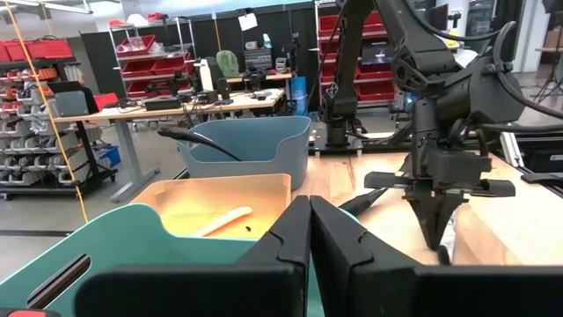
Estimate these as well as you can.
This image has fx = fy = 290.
The range from the camera to the spot at <340, 193> is 575 millimeters.
The spot at <380, 150> has a depth from the camera of 767 millimeters.
The distance between the camera and the spot at <195, 232> comes out to 485 millimeters.
